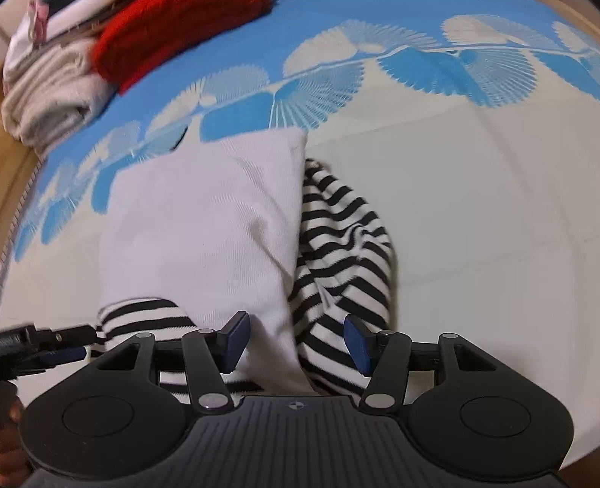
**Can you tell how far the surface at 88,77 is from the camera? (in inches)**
25.3 in

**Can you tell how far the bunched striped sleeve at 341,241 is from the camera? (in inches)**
8.0 in

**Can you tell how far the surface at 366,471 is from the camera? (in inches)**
1.4 in

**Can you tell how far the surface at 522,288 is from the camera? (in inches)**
7.0 in

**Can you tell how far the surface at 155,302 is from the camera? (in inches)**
7.6 in

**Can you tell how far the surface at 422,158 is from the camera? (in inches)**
10.2 in

